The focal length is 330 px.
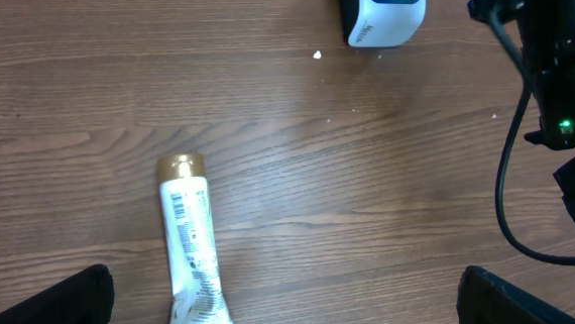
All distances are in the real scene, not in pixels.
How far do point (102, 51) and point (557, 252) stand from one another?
25.28 inches

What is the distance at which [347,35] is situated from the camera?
432 millimetres

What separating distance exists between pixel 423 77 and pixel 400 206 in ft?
0.610

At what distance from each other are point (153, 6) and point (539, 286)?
2.011ft

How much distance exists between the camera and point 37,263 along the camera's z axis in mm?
318

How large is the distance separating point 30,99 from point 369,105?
395 millimetres

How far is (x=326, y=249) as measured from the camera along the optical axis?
0.384 metres

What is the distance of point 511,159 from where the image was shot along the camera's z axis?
1.532 ft

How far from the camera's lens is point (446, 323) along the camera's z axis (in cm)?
39.8

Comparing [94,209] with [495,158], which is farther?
[495,158]

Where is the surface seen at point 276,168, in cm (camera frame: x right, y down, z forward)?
(-1.3, 0.7, 39.1)

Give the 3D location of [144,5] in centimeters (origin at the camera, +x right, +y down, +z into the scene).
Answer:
(-17.3, -18.9, 39.4)

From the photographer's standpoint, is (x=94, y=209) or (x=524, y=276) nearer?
(x=94, y=209)

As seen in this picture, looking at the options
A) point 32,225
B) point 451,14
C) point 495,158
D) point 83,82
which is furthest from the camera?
point 451,14

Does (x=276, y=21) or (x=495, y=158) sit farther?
(x=495, y=158)

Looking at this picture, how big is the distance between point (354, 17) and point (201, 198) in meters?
0.285

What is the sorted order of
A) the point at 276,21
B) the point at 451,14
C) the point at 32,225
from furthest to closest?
1. the point at 451,14
2. the point at 276,21
3. the point at 32,225

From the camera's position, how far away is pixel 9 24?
0.357m

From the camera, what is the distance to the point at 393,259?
400mm

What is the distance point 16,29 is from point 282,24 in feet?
1.001

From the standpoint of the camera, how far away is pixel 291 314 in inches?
14.24

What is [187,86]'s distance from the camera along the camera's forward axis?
1.268ft

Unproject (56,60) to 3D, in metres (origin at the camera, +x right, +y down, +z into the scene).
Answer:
(-0.258, -0.114, 0.360)
